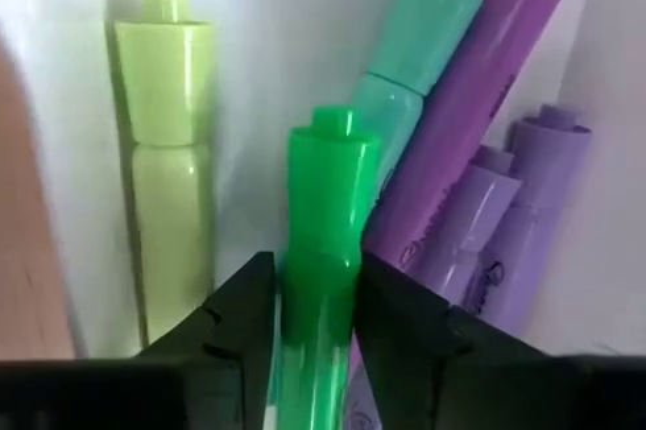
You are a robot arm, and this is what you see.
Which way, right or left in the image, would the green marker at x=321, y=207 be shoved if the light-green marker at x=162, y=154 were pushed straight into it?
right
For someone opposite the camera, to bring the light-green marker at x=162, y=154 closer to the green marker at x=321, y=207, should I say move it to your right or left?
left
